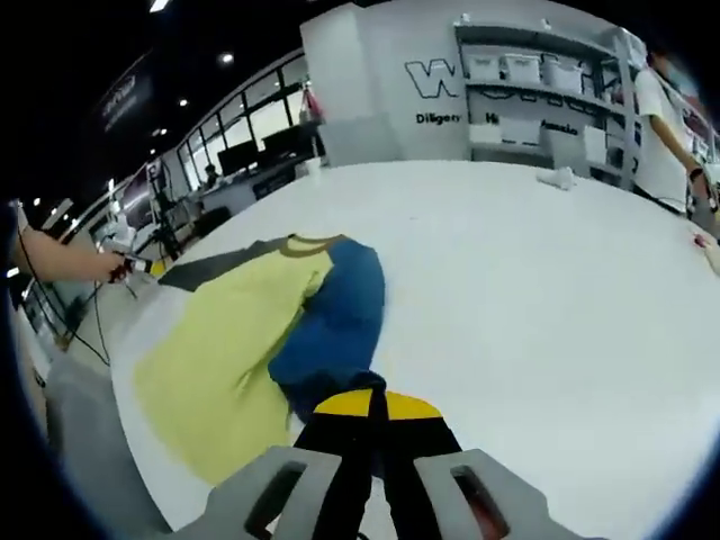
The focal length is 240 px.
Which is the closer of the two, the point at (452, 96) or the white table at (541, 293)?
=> It's the white table at (541, 293).
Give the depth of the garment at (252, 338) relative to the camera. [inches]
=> Looks like 10.4 in.
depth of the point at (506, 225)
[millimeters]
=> 369 mm, roughly.
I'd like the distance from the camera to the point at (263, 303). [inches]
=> I'd estimate 12.4 in.
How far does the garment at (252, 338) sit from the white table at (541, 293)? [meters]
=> About 0.358 m, straight-line.
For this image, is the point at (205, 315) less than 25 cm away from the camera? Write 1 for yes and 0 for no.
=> 0
